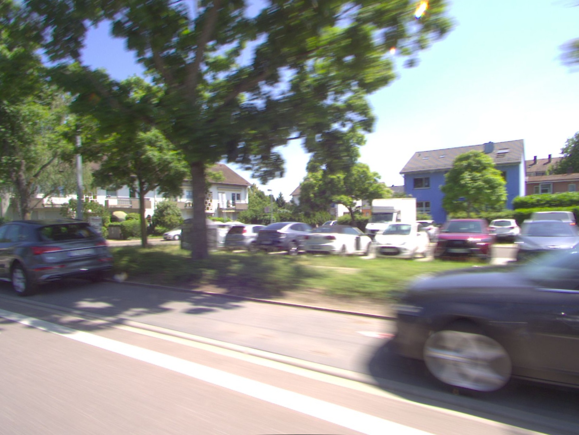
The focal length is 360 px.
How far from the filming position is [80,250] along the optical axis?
8.41 m

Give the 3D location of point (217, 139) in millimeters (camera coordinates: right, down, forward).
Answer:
(-1661, -1725, 8282)

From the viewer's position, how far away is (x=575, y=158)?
6566 centimetres

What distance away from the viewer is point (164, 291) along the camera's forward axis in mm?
7925

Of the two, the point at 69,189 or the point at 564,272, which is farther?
the point at 69,189

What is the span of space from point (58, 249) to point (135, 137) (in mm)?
4694

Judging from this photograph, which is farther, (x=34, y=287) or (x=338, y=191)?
(x=338, y=191)

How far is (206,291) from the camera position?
301 inches

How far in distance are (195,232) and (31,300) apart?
3.66 metres

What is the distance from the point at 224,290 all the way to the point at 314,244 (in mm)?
7328

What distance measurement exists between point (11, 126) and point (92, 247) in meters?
10.4

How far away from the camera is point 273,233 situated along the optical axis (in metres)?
15.9

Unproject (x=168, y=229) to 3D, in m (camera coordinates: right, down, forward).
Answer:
(-13.20, 1.25, 39.27)

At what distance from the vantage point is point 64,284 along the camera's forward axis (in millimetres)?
9393

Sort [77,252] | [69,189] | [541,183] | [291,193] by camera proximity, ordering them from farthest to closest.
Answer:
1. [291,193]
2. [541,183]
3. [69,189]
4. [77,252]

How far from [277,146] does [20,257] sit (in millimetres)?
8947

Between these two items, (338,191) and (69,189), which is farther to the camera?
(338,191)

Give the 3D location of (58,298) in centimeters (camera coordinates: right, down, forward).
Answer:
(-485, 164, 757)

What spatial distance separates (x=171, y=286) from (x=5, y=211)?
33916 mm

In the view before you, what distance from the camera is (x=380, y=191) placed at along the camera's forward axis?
1259 inches

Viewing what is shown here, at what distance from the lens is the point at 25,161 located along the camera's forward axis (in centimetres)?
1487

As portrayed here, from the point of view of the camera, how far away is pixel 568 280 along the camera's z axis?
2.77 meters

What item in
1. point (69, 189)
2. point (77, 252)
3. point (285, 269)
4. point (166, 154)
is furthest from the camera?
point (69, 189)
